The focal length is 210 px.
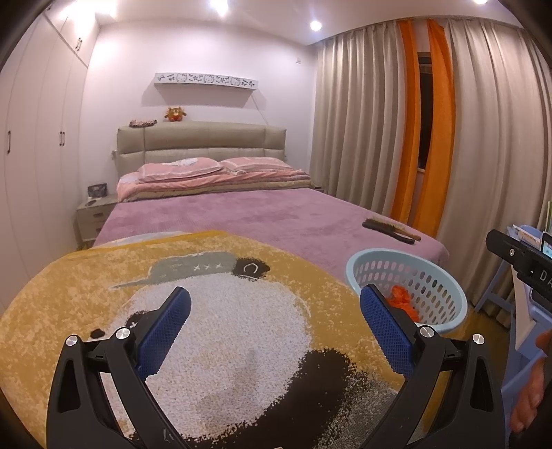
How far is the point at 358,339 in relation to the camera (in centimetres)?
20.1

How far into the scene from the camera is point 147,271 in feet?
0.922

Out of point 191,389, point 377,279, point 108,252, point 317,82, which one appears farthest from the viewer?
point 317,82

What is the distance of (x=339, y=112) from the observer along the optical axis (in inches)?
86.43

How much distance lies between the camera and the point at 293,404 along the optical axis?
0.133 meters

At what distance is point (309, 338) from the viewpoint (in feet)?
0.673

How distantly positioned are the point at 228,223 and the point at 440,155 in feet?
5.836

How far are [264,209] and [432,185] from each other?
4.811 feet

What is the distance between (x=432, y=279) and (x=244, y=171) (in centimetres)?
161.9

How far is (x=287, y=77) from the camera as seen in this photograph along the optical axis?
2.323 metres

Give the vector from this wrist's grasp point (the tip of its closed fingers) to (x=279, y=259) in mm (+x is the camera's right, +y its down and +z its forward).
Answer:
(6, 15, 217)

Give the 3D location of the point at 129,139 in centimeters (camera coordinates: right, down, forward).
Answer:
(-143.2, -88.2, 157.2)

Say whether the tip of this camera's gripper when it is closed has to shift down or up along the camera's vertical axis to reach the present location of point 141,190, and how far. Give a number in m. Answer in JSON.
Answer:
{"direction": "up", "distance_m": 0.320}

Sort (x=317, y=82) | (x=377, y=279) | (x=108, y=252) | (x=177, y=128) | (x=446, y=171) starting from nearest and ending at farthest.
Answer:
(x=108, y=252)
(x=377, y=279)
(x=446, y=171)
(x=177, y=128)
(x=317, y=82)

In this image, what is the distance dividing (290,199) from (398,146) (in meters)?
1.204

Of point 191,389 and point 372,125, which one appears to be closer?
point 191,389

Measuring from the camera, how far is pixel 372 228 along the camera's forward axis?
1.112 meters

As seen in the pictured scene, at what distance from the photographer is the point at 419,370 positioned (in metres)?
0.043

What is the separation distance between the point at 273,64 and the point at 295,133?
1.041 metres

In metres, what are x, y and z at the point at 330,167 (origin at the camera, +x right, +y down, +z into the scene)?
(0.673, -0.764, 2.501)

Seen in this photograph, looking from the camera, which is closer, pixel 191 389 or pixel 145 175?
pixel 191 389

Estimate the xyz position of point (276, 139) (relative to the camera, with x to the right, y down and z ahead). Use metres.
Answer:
(0.006, -1.095, 2.438)

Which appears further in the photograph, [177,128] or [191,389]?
[177,128]

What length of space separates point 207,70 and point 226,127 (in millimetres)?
769

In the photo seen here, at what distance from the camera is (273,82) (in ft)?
7.420

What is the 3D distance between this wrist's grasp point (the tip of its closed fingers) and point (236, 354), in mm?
110

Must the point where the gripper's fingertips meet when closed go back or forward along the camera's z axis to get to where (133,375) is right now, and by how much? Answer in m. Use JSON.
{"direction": "back", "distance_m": 0.090}
